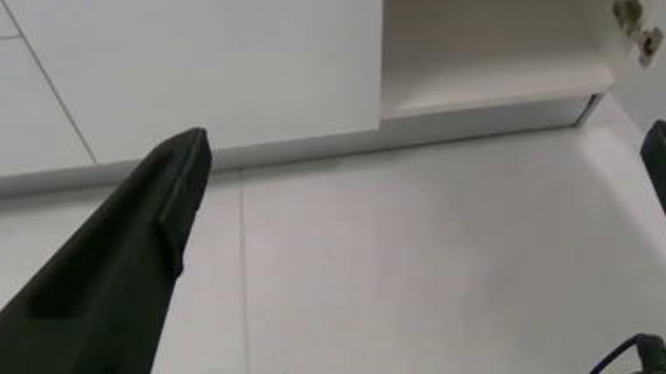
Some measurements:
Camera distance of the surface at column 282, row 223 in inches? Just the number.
32.7
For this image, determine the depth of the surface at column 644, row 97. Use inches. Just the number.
29.9
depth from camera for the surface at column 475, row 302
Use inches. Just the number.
29.1
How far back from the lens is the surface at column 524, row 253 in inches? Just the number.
30.7
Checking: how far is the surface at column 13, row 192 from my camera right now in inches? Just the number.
34.4
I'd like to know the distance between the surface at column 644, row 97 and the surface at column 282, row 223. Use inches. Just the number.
21.3
